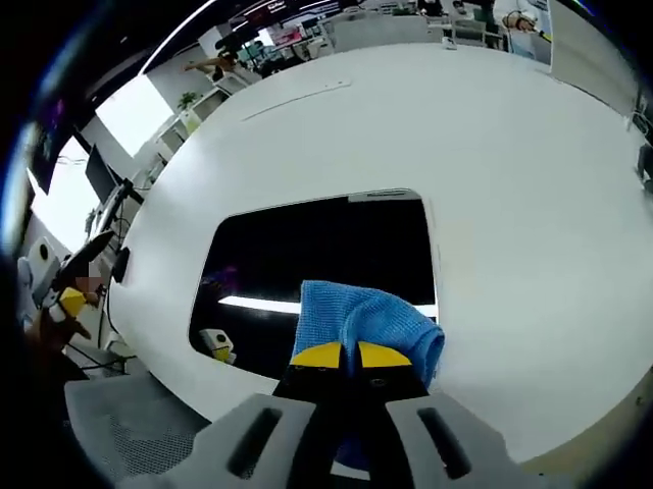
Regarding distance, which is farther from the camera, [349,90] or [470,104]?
[349,90]

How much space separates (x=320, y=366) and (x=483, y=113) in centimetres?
35.0

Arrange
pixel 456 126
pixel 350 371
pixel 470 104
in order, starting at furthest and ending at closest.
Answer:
pixel 470 104 > pixel 456 126 > pixel 350 371

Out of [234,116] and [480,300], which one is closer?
[480,300]

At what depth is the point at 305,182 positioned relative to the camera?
0.225m

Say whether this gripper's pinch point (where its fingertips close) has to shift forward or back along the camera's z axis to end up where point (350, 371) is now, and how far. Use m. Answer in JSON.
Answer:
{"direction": "back", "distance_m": 0.035}

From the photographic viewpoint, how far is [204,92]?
2894 mm

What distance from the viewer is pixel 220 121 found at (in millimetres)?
562

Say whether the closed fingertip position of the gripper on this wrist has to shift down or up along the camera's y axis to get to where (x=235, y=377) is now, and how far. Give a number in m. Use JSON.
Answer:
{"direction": "down", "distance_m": 0.053}

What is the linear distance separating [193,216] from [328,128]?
248 millimetres

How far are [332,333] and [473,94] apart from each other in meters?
0.413

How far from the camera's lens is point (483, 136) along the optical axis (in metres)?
0.188

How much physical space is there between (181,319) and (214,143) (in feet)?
1.499

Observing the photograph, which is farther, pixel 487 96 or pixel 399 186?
pixel 487 96

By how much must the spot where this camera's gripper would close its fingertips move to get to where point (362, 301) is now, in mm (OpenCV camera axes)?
(3, -25, -10)

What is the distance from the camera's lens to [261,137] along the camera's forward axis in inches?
13.30

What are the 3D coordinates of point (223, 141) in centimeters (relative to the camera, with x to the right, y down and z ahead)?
(-27.4, -25.8, 41.8)

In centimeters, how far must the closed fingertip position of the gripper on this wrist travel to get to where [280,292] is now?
7.1

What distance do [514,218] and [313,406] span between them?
0.191 m

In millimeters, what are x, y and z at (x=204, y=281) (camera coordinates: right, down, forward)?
(-146, 37, 201)

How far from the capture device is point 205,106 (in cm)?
266.9

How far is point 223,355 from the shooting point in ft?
0.500

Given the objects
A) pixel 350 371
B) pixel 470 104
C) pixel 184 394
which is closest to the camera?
pixel 350 371

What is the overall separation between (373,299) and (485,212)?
0.396 ft

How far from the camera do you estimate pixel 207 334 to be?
0.168m

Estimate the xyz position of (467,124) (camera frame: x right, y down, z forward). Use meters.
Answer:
(0.166, -0.158, 0.203)

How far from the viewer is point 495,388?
0.087 meters
